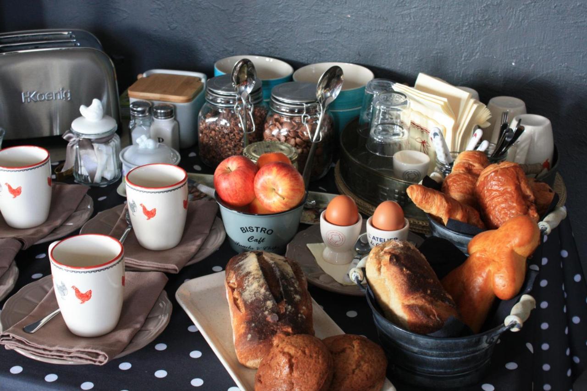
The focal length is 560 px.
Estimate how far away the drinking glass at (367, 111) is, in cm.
122.1
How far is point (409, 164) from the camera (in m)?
1.009
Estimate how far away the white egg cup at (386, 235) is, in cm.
81.6
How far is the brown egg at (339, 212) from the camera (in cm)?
84.4
